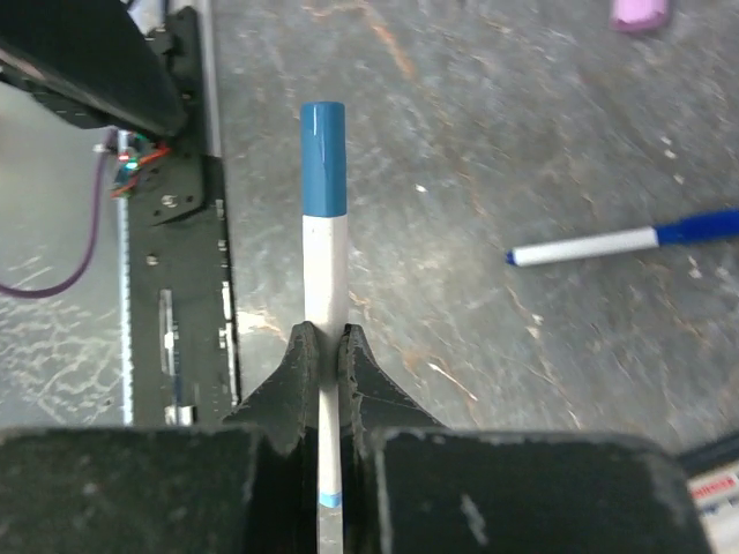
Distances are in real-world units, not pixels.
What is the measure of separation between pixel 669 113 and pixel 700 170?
33 millimetres

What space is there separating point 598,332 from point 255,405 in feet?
0.72

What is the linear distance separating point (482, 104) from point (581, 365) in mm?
162

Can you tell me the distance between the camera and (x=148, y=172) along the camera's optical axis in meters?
0.43

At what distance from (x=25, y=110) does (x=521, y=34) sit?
0.57m

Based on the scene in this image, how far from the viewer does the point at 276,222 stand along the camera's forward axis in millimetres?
368

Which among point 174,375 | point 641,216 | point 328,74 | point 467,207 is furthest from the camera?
point 174,375

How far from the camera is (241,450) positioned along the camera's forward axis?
0.03m

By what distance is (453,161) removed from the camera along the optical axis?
0.31m

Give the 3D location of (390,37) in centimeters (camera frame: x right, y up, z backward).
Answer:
(1.4, 16.5, -34.5)

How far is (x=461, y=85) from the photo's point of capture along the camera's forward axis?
315mm

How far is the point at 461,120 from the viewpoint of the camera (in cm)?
31.2

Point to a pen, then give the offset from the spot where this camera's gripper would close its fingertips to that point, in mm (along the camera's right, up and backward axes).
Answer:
(325, 255), offset (-1, 23, 15)

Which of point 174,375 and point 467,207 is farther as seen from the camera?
point 174,375

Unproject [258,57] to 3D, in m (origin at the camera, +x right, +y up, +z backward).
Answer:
(-0.092, 0.180, -0.403)

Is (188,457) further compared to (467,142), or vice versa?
(467,142)

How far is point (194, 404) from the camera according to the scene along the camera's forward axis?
38.1 cm

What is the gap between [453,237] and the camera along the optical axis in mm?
303
